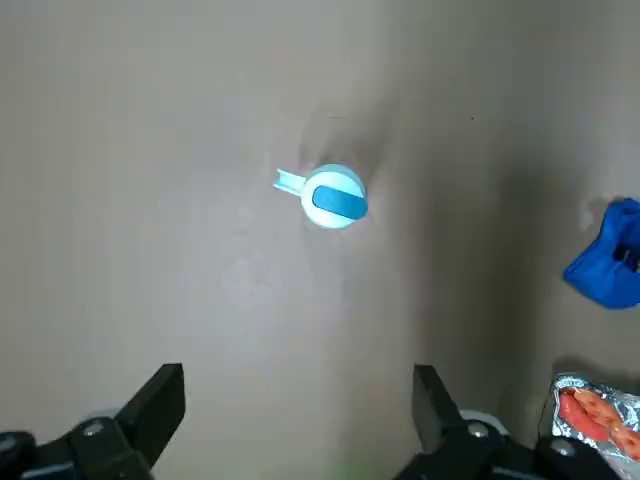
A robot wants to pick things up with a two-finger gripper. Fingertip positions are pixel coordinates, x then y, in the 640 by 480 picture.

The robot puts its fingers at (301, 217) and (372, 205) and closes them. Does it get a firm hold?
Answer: Yes

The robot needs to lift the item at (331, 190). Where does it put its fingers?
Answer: [[293, 191], [375, 197]]

